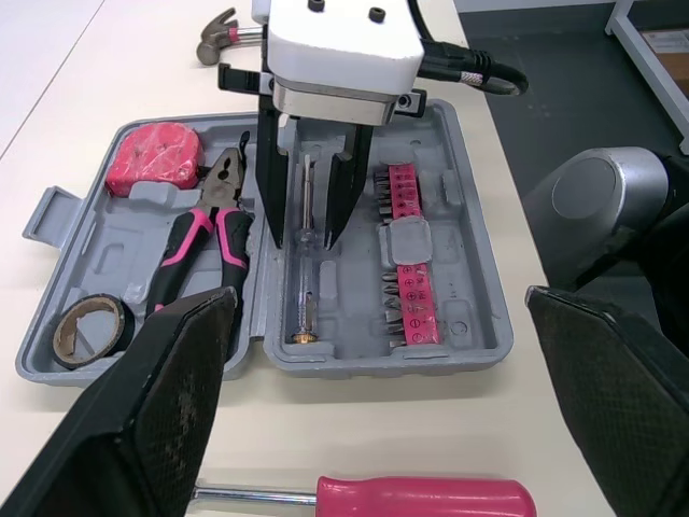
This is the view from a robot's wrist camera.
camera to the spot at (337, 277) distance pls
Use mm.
Depth: 233 mm.
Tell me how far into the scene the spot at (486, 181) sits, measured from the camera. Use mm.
The camera is 269 mm from the spot at (486, 181).
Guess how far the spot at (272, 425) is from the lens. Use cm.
Maybe 20.0 cm.
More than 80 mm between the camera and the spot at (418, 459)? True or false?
True.
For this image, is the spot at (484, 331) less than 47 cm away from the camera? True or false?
True.
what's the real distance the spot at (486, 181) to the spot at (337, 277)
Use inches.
Estimated: 4.6 in.
